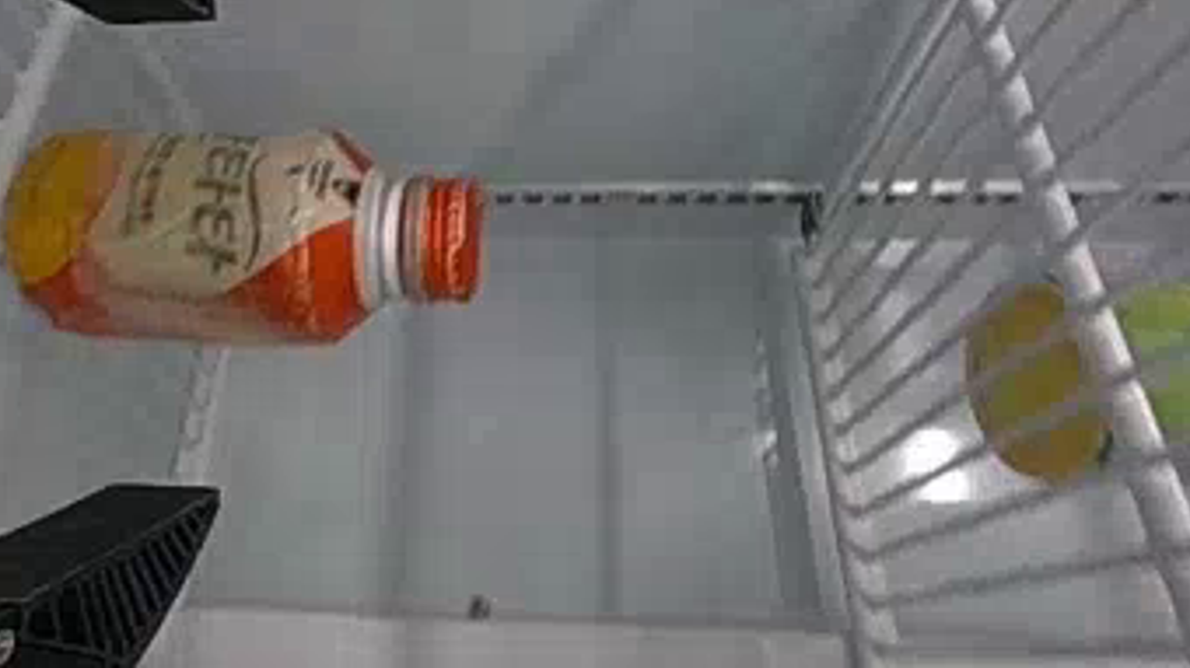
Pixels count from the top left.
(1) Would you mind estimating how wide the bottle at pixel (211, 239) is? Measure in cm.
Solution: Approx. 5.7cm
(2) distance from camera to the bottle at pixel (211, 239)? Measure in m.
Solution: Approx. 0.199m
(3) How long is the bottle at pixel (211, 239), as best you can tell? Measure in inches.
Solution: Approx. 5.1in
